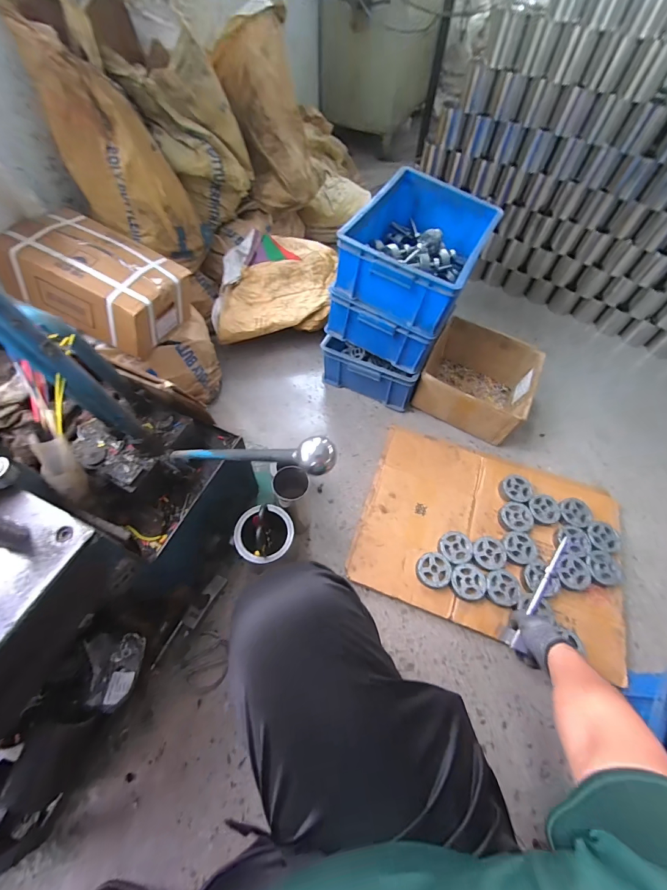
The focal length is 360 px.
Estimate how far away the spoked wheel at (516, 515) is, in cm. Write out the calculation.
Edges: (498, 519), (534, 519)
Actual size ≈ 9.1 cm
Size in the image = 534 − 498 = 36 px
Distance = focal length × actual size / size in the image = 360 × 9.1 / 36 = 91.0 cm
